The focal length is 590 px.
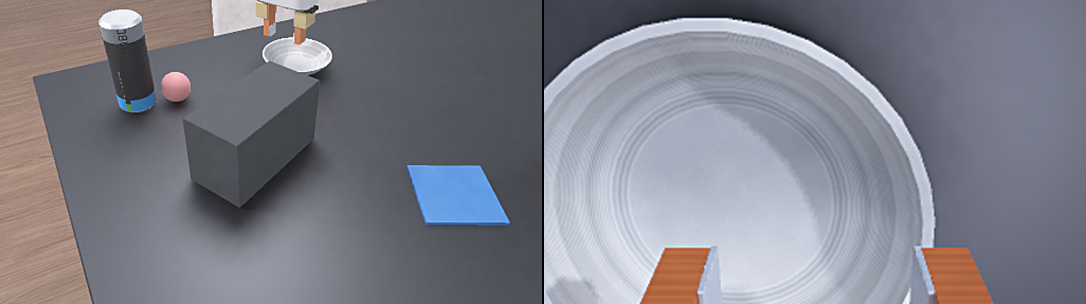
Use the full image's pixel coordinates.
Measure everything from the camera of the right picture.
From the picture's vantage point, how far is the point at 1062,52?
16.1cm

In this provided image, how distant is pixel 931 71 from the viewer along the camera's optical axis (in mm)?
163

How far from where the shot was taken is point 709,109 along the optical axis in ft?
0.539

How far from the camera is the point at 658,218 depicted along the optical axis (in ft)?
0.578

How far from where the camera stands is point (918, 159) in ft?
0.482

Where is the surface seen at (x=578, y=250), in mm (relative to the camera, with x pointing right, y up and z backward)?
(-69, -29, -170)

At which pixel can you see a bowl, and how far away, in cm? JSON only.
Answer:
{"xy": [729, 178], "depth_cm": 17.1}

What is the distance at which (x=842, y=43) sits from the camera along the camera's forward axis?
6.35 inches

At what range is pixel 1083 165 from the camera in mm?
172

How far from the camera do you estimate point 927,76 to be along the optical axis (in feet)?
0.538
